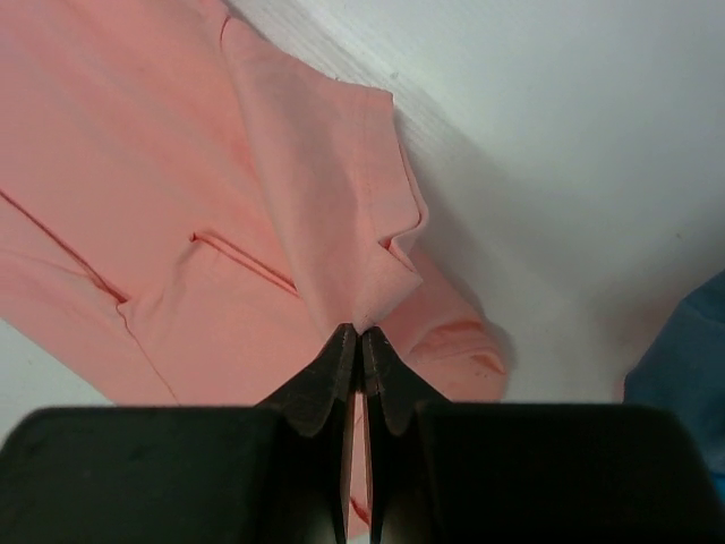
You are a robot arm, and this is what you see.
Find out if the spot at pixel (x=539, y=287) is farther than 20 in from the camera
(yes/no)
No

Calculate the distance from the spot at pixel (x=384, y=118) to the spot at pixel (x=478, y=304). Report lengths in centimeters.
My estimate is 14.2 cm.

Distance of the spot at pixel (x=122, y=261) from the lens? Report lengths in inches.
It's roughly 13.6 in from the lens.

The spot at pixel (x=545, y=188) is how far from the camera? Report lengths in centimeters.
Its depth is about 29.2 cm.

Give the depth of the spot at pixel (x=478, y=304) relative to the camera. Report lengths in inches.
Approximately 12.4 in.

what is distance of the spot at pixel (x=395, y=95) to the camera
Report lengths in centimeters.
29.1 cm or so.

